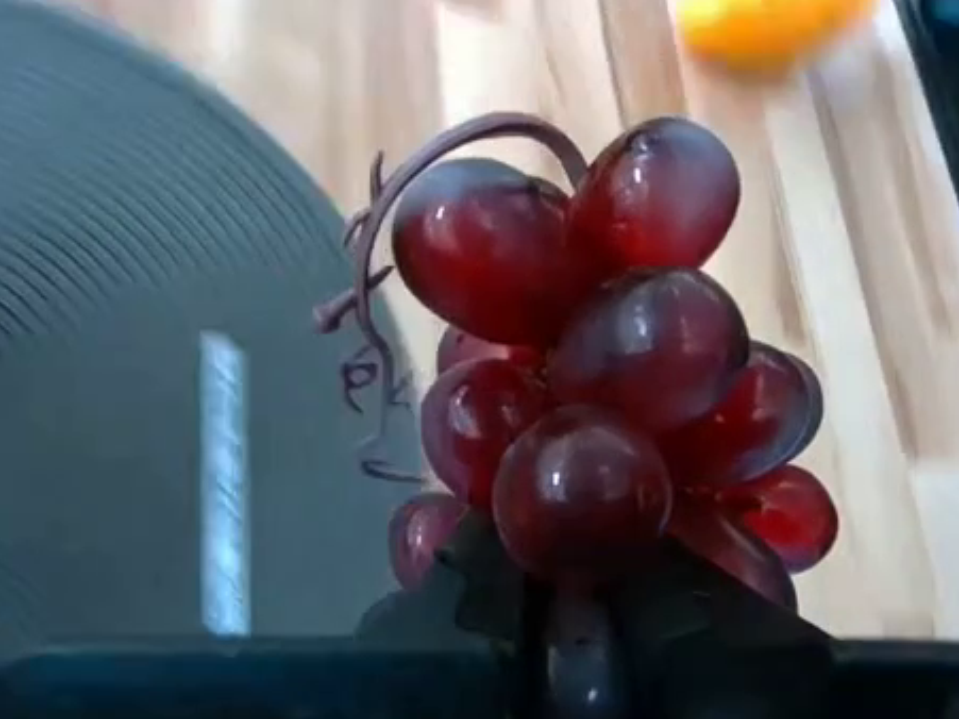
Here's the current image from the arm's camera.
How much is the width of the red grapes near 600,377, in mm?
21 millimetres.

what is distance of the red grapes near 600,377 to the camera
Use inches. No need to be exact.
3 inches.

